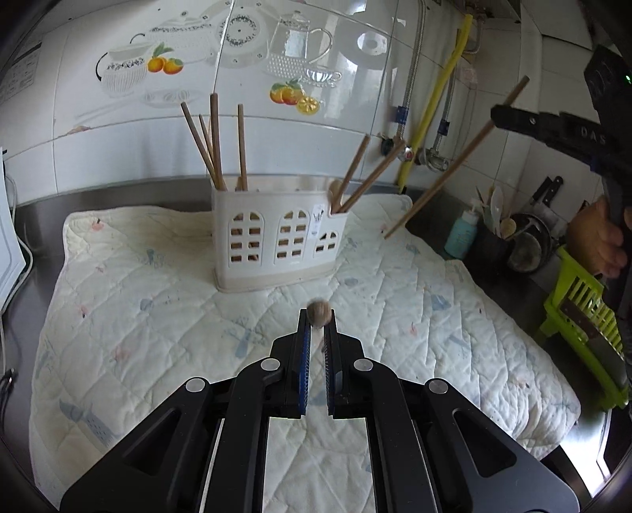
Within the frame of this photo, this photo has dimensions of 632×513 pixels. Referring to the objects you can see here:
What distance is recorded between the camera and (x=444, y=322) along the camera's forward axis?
33.9 centimetres

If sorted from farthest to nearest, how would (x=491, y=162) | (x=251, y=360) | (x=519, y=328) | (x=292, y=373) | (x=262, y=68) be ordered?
(x=491, y=162) → (x=519, y=328) → (x=262, y=68) → (x=251, y=360) → (x=292, y=373)

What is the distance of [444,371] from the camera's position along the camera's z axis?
0.848ft

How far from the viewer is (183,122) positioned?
12.59 inches

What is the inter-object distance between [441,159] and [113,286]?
714 millimetres

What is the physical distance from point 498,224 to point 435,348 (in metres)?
0.414

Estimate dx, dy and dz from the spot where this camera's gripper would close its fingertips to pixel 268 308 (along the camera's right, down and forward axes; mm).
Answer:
(-66, 35, 180)

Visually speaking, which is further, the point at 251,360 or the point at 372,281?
the point at 372,281

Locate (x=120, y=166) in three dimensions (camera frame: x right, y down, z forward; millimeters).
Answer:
(-349, -156, 301)

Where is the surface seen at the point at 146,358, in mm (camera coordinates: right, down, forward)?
(-187, 113, 198)

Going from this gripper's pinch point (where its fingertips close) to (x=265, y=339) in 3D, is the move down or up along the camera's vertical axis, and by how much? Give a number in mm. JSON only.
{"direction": "down", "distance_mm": 63}

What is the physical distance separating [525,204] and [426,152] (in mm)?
434

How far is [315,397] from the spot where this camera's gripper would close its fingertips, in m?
0.138

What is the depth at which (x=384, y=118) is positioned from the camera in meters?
0.474

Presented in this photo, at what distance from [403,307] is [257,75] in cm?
46.0

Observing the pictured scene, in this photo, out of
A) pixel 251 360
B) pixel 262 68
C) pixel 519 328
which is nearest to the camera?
pixel 251 360

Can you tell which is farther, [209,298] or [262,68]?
[262,68]

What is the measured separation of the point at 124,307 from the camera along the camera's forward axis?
0.242 m

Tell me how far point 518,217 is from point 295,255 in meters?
0.657

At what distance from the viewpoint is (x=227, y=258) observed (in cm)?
29.5

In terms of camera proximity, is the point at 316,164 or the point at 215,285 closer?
the point at 215,285

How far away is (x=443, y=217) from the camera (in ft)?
2.190

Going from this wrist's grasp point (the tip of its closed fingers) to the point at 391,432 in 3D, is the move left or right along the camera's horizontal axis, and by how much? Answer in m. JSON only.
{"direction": "right", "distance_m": 0.017}

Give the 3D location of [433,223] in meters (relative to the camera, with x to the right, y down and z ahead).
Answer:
(0.360, -0.099, 0.696)

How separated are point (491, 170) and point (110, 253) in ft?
2.944

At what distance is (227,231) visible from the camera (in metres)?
0.275

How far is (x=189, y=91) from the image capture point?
0.292 metres
